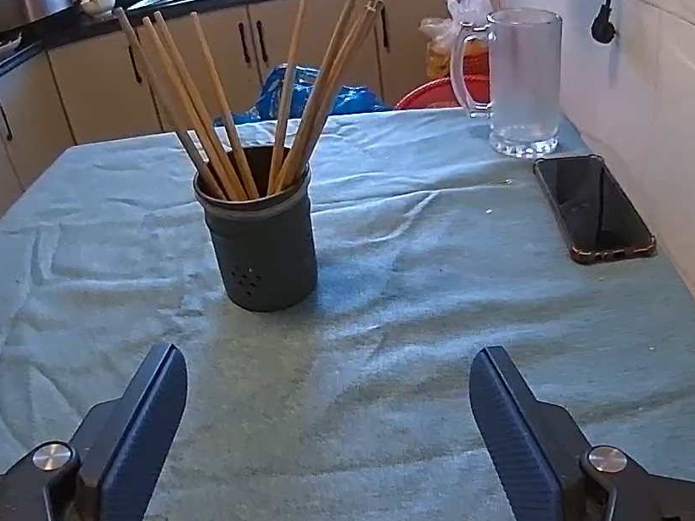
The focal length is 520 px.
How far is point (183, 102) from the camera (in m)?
0.354
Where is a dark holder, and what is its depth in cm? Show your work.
Pixel: (262, 240)
Edge pixels: (213, 246), (312, 237)
Span in the image = √((312 - 213)² + (246 - 237)²) = 99 px
Real span ≈ 7.1 cm
Distance = focal length × real span / span in the image = 520 × 7.1 / 99 = 37.3 cm
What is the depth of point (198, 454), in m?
0.281
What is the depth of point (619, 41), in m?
0.636
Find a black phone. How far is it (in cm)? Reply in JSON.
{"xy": [602, 225], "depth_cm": 40.5}
